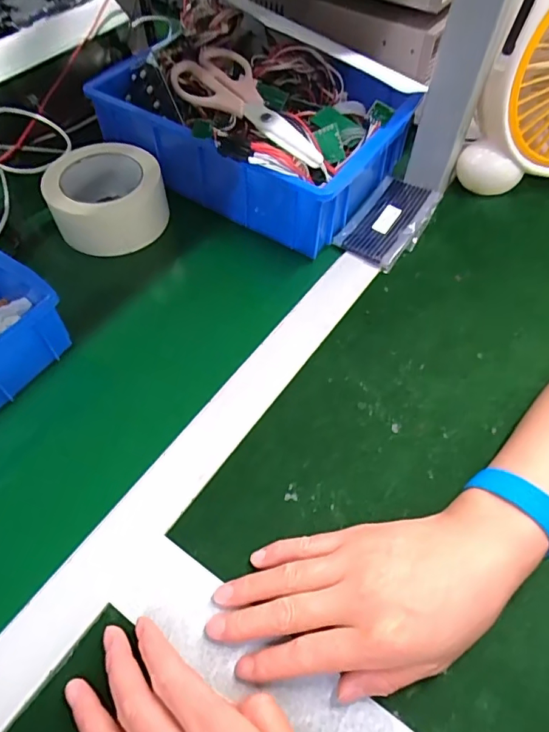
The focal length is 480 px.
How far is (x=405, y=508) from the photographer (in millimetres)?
334

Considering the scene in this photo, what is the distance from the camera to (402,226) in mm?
469

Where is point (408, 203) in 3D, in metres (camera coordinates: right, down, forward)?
(0.136, -0.165, 0.484)

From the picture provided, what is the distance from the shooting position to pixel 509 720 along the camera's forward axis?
0.27 meters

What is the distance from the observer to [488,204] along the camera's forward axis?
507mm

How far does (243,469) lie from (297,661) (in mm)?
128

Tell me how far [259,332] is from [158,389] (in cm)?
12.0

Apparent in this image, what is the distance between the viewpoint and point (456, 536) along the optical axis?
0.28 m

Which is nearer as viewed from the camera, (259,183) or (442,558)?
(442,558)

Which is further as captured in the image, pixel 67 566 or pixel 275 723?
pixel 67 566

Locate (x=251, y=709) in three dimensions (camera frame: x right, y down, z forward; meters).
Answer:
(-0.012, 0.179, 0.248)

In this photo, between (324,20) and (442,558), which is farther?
(324,20)

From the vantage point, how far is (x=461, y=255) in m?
0.47

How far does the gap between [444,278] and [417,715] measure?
0.34 metres

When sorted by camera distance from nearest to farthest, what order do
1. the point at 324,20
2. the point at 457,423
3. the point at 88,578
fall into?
the point at 88,578 < the point at 457,423 < the point at 324,20

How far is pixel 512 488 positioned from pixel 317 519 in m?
0.13

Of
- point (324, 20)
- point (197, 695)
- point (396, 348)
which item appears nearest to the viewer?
point (197, 695)

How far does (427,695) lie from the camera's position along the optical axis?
27.6 cm

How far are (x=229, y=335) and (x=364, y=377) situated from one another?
0.16 m

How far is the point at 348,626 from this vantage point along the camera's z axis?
26.5 centimetres

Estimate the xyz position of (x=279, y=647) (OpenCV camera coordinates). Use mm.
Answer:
(3, 162, 274)

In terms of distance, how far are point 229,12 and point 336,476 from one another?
1.410 ft

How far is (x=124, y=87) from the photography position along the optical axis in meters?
0.48
